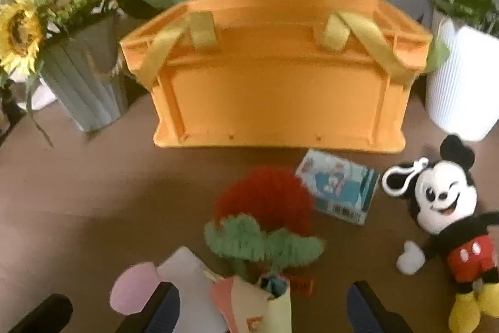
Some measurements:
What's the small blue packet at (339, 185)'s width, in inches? That'd be about 2.8 in.
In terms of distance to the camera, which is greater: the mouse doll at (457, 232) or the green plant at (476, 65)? It would be the green plant.
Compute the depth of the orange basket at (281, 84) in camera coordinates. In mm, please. The camera is 250 mm from the orange basket at (281, 84).
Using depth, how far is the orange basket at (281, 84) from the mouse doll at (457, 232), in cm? 20.1 cm
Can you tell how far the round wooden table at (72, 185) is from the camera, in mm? Roughly 309 mm from the viewpoint.
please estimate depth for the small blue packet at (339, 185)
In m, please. The depth is 0.236 m.
